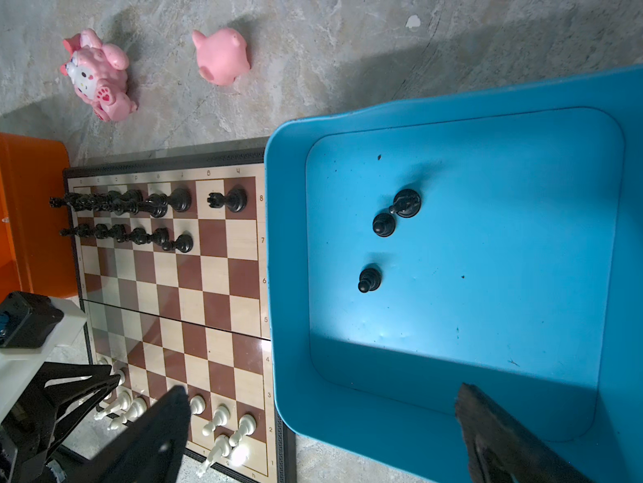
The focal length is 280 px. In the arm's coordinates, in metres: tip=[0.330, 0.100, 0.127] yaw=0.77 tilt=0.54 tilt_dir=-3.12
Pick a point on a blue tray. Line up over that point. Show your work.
Blue tray: at (536, 295)
Where the gripper would land: (383, 300)
Gap right in the picture: about 0.090 m
Gap up in the picture: about 0.014 m
Picture right, in the arm's axes = (cos(yaw), sin(yaw)) = (cos(0.77), sin(0.77)) = (0.718, 0.696)
Picture up, in the arm's axes = (-sin(yaw), cos(yaw)) = (-0.696, 0.718)
Move = gap right * picture right + gap up * picture up = 0.090 * (0.718, 0.696) + 0.014 * (-0.696, 0.718) = (0.055, 0.073) m
Target = tip + move = (0.330, 0.100) + (0.055, 0.073) = (0.385, 0.173) m
Distance to move = sqrt(0.055^2 + 0.073^2) = 0.091 m
Lined up before the move (within 0.02 m)? 0.091 >= 0.02, so no
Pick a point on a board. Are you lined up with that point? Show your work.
Board: at (178, 325)
Where the gripper would land: (383, 300)
Gap right in the picture: about -0.196 m
Gap up in the picture: about -0.045 m
Picture right, in the arm's axes = (cos(yaw), sin(yaw)) = (cos(0.77), sin(0.77)) = (0.718, 0.696)
Picture up, in the arm's axes = (-sin(yaw), cos(yaw)) = (-0.696, 0.718)
Move = gap right * picture right + gap up * picture up = -0.196 * (0.718, 0.696) + (-0.045) * (-0.696, 0.718) = (-0.109, -0.169) m
Target = tip + move = (0.330, 0.100) + (-0.109, -0.169) = (0.221, -0.069) m
Distance to move = sqrt((-0.109)^2 + (-0.169)^2) = 0.201 m
Lined up (within 0.02 m)? 0.201 >= 0.02, so no
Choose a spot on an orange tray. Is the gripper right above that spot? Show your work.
Orange tray: at (3, 190)
Where the gripper would land: (383, 300)
Gap right in the picture: about -0.380 m
Gap up in the picture: about 0.079 m
Picture right, in the arm's axes = (cos(yaw), sin(yaw)) = (cos(0.77), sin(0.77)) = (0.718, 0.696)
Picture up, in the arm's axes = (-sin(yaw), cos(yaw)) = (-0.696, 0.718)
Move = gap right * picture right + gap up * picture up = -0.380 * (0.718, 0.696) + 0.079 * (-0.696, 0.718) = (-0.328, -0.208) m
Target = tip + move = (0.330, 0.100) + (-0.328, -0.208) = (0.002, -0.108) m
Distance to move = sqrt((-0.328)^2 + (-0.208)^2) = 0.388 m
Lined up (within 0.02 m)? 0.388 >= 0.02, so no
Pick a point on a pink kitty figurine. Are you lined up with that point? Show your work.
Pink kitty figurine: at (99, 62)
Where the gripper would land: (383, 300)
Gap right in the picture: about -0.248 m
Gap up in the picture: about 0.182 m
Picture right, in the arm's axes = (cos(yaw), sin(yaw)) = (cos(0.77), sin(0.77)) = (0.718, 0.696)
Picture up, in the arm's axes = (-sin(yaw), cos(yaw)) = (-0.696, 0.718)
Move = gap right * picture right + gap up * picture up = -0.248 * (0.718, 0.696) + 0.182 * (-0.696, 0.718) = (-0.305, -0.042) m
Target = tip + move = (0.330, 0.100) + (-0.305, -0.042) = (0.025, 0.058) m
Distance to move = sqrt((-0.305)^2 + (-0.042)^2) = 0.308 m
Lined up (within 0.02 m)? 0.308 >= 0.02, so no
